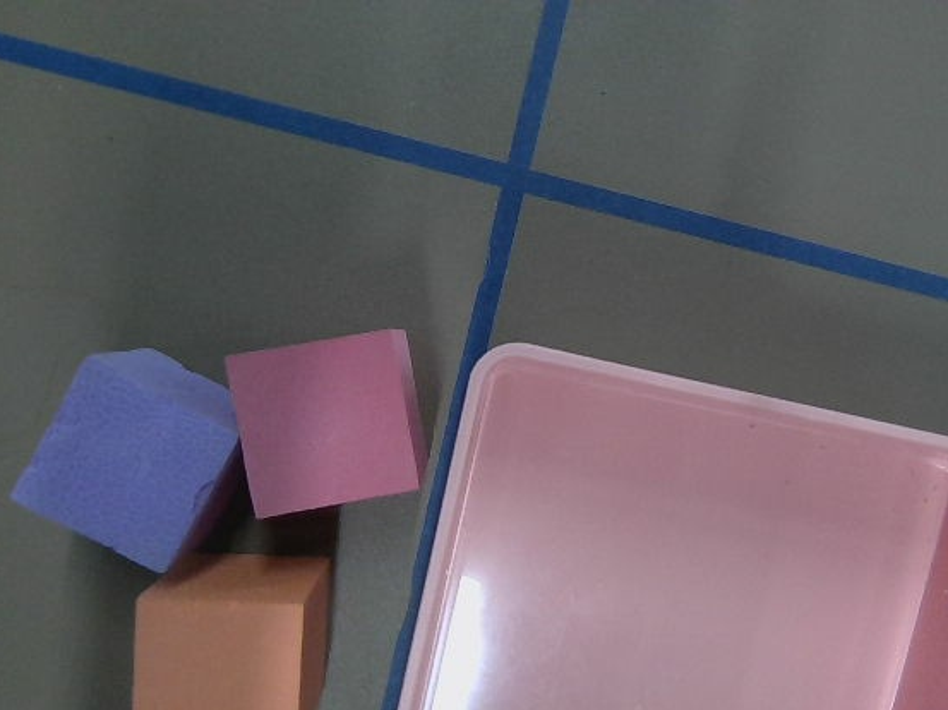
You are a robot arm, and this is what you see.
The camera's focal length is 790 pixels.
For the purple cube near (132, 458), is its width over 100 mm? Answer: no
From where this photo was taken, how far away is the purple cube near (132, 458)? Answer in a sentence. Answer: The depth is 279 mm.
Looking at this photo, what's the depth of the magenta cube near (326, 407)? Answer in a sentence. Answer: The camera is 281 mm from the magenta cube near (326, 407).
